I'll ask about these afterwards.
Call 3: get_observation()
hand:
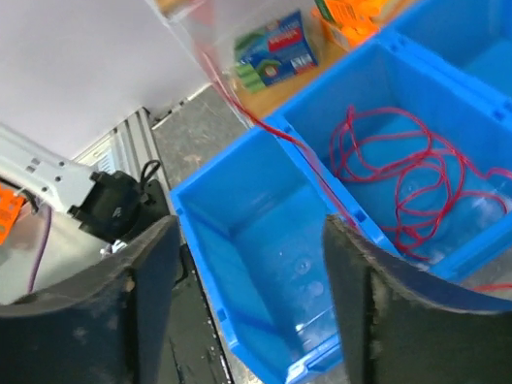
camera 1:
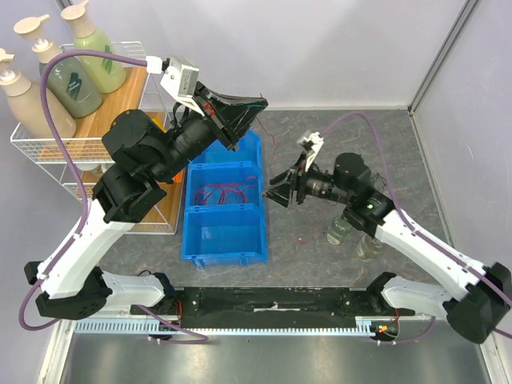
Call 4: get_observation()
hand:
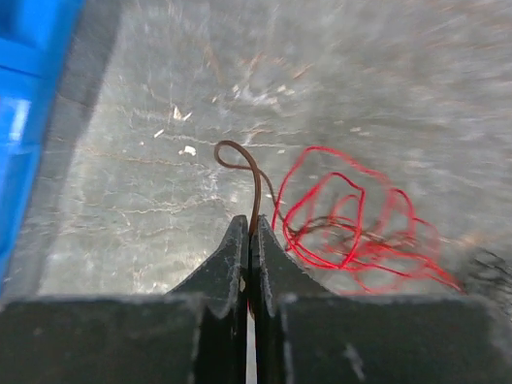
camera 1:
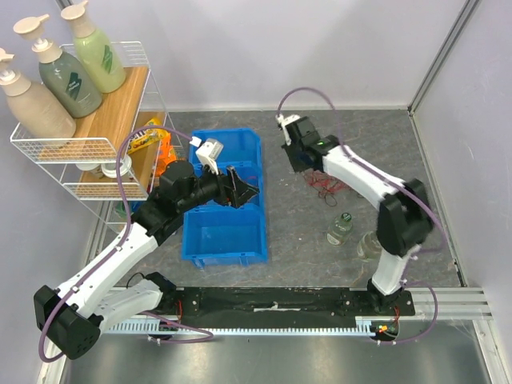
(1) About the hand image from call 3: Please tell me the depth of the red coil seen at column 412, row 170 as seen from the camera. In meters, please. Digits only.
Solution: 0.438
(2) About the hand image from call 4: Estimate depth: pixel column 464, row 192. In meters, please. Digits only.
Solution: 0.293
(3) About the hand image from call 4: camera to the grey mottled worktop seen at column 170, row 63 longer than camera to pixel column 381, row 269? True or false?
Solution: False
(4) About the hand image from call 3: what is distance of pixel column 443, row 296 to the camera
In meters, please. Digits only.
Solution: 0.073
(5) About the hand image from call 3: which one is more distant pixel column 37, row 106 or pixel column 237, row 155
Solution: pixel column 37, row 106
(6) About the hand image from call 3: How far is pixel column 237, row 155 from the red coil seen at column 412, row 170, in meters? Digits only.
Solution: 0.204
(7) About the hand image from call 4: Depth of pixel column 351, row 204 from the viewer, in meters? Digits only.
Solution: 0.282
